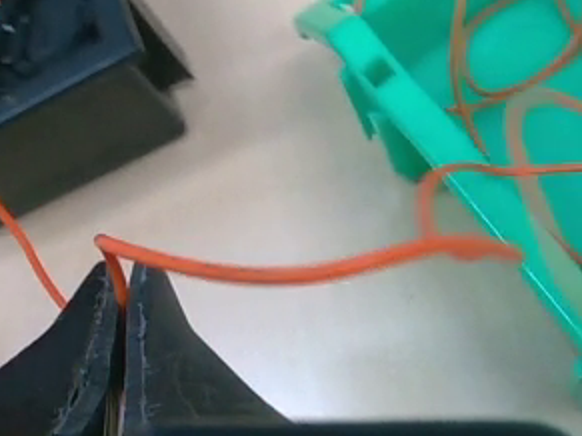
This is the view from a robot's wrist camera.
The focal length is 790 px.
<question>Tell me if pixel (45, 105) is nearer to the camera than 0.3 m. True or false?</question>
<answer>True</answer>
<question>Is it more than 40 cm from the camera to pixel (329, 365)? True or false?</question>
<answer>False</answer>
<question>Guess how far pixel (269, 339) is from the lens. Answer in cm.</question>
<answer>About 27.1 cm from the camera.</answer>
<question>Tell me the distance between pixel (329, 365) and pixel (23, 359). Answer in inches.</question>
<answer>7.1 in or so.</answer>
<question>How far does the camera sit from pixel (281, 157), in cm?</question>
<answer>It's 28.8 cm away.</answer>
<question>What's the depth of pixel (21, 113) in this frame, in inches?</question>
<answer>Somewhere near 8.9 in.</answer>
